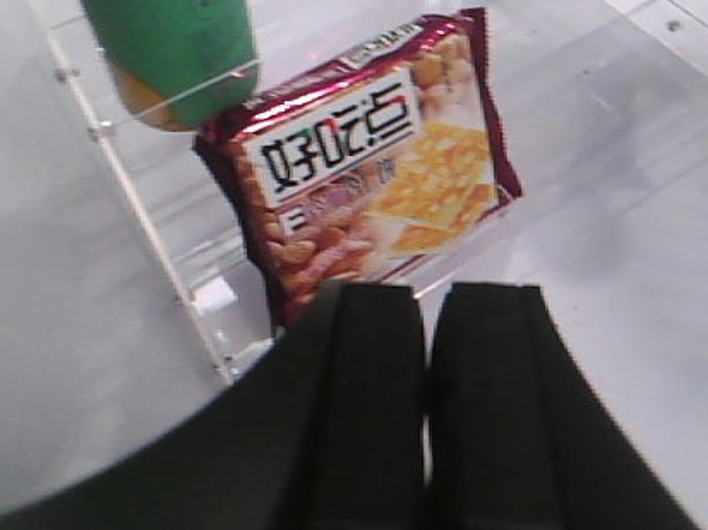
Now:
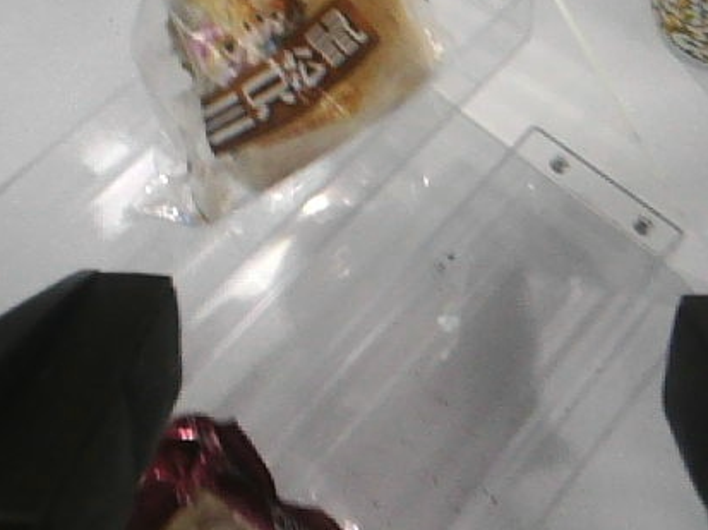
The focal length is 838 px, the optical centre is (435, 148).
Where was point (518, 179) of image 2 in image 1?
[640, 41]
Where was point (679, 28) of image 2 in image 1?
out of view
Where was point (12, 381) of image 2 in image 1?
on the gripper
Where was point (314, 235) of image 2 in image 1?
hidden
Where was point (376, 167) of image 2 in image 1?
[544, 16]
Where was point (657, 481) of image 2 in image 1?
[706, 208]
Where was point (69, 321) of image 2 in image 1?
on the gripper
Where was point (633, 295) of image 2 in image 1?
out of view
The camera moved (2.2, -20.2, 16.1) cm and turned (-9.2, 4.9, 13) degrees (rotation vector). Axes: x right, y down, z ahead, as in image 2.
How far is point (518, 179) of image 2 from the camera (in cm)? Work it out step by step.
Same point in image 1: (640, 41)
Lens distortion: small
Corrected for the turn = (640, 41) rotated by (9.2, -4.9, -13) degrees = (527, -133)
Disparity in y = -133 - 179 = -312 px
Pixels from centre = -133 - 148 = -281 px
Depth = (focal length · move down - pixels from centre · move ahead) / disparity = (838 · (-20.2) - (-281) · 16.1) / (-312) = (-16927.6 - (-4524.1)) / (-312) = -12403.5 / (-312) = 39.8 cm
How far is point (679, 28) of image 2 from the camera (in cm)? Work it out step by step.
Same point in image 1: out of view, so can't triangulate
Estimated depth ≈ 41.3 cm
